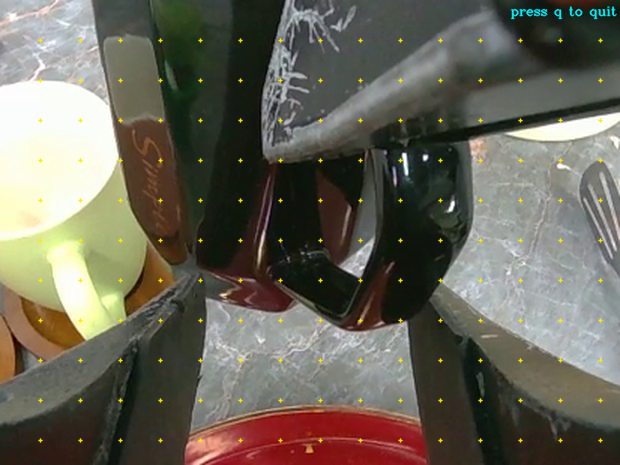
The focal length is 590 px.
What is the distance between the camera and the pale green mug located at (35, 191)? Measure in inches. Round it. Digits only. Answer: 11
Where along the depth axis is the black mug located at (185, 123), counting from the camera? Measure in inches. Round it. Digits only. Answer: 4
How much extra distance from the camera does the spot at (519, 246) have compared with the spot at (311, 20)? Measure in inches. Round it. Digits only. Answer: 11
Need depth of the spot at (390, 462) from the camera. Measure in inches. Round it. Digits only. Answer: 11
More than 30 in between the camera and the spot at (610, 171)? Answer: no
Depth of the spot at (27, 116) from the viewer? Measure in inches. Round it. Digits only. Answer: 11
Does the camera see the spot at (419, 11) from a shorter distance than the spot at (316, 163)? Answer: yes
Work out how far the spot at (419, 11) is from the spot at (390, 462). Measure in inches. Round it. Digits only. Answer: 10
